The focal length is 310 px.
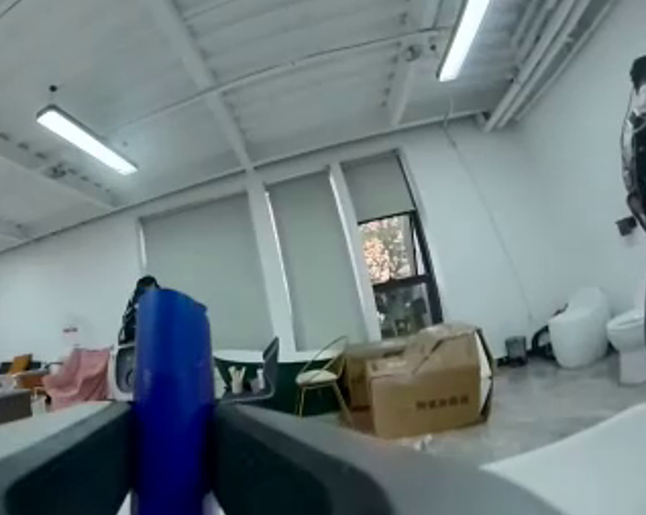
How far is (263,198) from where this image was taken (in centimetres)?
354.4

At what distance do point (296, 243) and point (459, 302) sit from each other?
6.014ft

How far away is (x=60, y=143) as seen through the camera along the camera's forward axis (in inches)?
76.97

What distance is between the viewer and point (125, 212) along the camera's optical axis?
11.039 feet

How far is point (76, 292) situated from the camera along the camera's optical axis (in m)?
3.156

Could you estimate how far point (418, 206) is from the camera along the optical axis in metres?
3.558

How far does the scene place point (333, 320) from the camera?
3.470 meters

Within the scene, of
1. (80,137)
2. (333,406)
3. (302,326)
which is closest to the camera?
(80,137)

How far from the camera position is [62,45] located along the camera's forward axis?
1.197 m

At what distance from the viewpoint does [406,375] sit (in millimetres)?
2091

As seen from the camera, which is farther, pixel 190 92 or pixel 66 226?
pixel 66 226

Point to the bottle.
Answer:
[172,499]

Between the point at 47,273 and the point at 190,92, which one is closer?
the point at 190,92

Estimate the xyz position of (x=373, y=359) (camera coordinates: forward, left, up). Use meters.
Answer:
(2.637, -0.447, -0.822)

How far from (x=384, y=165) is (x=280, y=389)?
8.769 feet

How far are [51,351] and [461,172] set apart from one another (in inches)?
223.42

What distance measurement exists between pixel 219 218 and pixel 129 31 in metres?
2.409

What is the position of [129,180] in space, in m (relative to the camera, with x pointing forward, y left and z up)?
(3.051, 2.189, 0.959)
